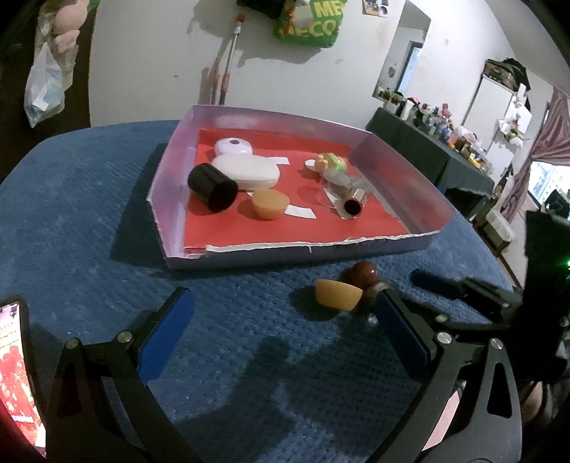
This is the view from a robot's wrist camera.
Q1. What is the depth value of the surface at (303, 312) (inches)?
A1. Around 6.2 inches.

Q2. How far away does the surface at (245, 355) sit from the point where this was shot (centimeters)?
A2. 12.3 centimeters, roughly.

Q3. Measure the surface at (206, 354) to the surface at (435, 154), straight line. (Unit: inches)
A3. Approximately 51.0 inches.

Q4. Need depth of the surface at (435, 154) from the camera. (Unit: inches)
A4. The surface at (435, 154) sits about 36.9 inches away.

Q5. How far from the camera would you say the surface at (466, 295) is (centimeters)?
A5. Its depth is about 13.7 centimeters.

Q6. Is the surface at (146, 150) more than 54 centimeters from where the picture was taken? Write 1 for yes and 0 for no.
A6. 0

